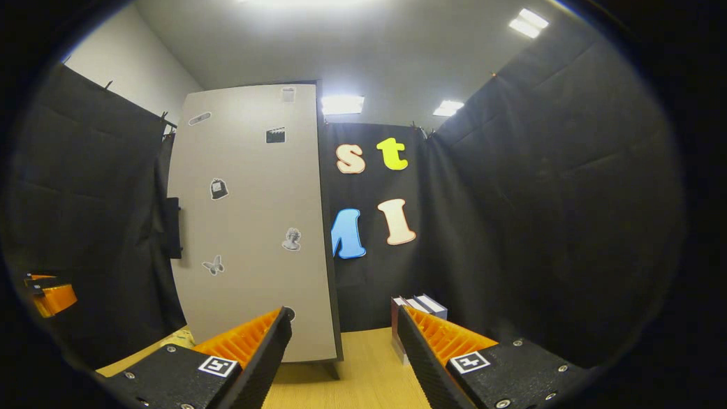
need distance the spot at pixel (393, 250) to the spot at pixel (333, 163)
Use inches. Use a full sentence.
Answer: The spot at pixel (393, 250) and the spot at pixel (333, 163) sit about 26.4 in from each other.
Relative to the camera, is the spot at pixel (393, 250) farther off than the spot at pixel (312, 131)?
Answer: yes
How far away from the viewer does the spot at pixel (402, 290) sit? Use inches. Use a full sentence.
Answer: The camera's distance to the spot at pixel (402, 290) comes out to 43.5 in.
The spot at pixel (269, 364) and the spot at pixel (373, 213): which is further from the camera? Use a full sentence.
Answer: Between the spot at pixel (269, 364) and the spot at pixel (373, 213), the greater distance from the camera belongs to the spot at pixel (373, 213).
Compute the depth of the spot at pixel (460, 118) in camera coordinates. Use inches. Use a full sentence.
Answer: The spot at pixel (460, 118) appears at a camera distance of 42.4 in.
